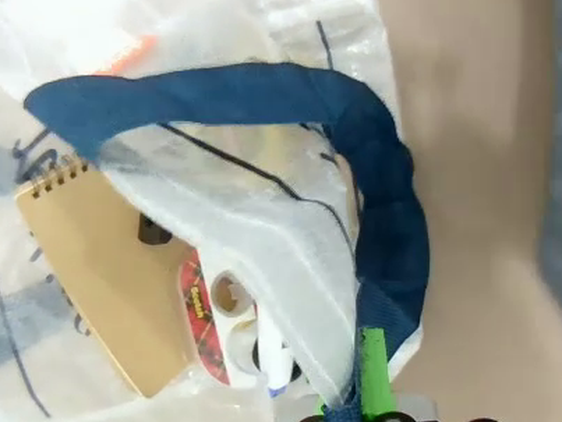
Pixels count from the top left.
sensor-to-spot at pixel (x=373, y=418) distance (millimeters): 107
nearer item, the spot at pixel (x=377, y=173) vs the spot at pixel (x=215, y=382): spot at pixel (x=377, y=173)
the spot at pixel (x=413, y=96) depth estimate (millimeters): 315
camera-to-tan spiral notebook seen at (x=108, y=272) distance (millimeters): 280
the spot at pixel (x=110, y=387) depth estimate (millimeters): 266
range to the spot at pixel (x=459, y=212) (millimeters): 319
